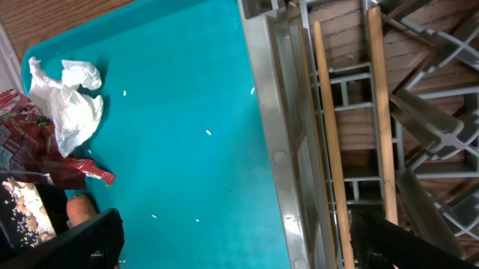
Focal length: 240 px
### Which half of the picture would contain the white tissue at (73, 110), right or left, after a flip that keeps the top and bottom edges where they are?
right

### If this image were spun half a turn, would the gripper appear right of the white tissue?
no

